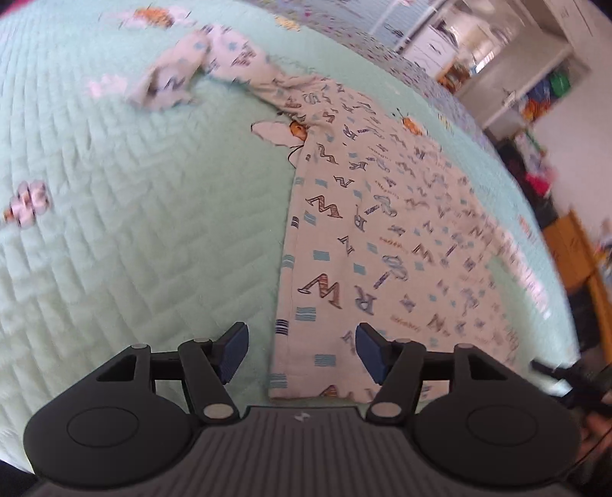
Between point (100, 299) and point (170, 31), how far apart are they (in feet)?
1.38

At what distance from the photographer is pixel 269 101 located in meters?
0.29

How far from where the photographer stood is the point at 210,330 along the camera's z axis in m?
0.15

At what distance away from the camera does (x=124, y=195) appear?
0.538 ft

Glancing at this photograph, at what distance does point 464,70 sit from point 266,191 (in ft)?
16.76

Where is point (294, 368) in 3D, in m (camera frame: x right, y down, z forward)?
(-0.004, 0.066, 0.164)

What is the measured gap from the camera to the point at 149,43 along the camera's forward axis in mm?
259

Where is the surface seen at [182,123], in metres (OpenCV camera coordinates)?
(-0.108, -0.124, 0.222)

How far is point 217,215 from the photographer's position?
0.20 metres

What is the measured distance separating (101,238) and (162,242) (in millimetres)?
41

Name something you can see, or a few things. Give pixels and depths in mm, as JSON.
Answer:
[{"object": "mint green quilt", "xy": [134, 191], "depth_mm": 169}]

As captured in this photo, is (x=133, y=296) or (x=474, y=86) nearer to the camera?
(x=133, y=296)

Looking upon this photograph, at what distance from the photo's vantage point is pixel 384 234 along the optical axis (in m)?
0.27

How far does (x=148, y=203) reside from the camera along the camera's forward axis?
0.17m

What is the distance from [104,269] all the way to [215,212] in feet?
0.29

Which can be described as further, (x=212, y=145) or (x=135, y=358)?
(x=212, y=145)

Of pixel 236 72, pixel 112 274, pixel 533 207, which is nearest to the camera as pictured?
pixel 112 274

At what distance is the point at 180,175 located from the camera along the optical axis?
7.71 inches
